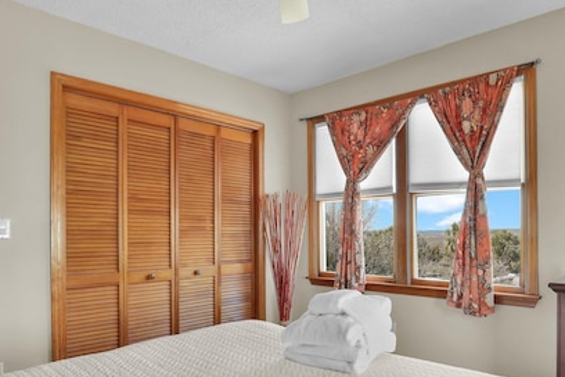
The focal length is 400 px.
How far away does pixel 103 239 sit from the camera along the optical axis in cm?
274

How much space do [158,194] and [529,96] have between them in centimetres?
255

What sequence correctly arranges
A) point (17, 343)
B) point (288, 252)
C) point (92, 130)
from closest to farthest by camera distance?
point (17, 343), point (92, 130), point (288, 252)

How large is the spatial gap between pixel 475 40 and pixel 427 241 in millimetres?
1400

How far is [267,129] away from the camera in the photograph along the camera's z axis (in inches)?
147

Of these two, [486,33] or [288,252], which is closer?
[486,33]

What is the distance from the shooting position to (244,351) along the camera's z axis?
1716 millimetres

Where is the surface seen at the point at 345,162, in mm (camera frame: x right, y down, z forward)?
(526, -198, 3312)

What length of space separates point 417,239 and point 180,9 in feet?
7.17

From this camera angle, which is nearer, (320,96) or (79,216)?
(79,216)

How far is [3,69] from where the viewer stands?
2.44 metres

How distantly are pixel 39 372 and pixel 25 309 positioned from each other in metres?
0.99

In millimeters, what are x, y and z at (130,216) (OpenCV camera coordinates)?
(-1040, 211, 2885)

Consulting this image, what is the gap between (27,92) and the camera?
251 centimetres

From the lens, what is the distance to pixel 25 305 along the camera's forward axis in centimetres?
237

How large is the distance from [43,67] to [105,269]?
1271 millimetres

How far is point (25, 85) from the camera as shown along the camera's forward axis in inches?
98.7

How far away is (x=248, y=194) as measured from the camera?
361 cm

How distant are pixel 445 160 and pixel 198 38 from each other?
6.21 ft

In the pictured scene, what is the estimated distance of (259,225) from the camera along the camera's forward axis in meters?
3.59

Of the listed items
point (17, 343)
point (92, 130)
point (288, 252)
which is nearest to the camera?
point (17, 343)

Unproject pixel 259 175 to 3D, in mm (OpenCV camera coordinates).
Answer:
(-188, -101, 3622)

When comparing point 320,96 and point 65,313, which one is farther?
point 320,96
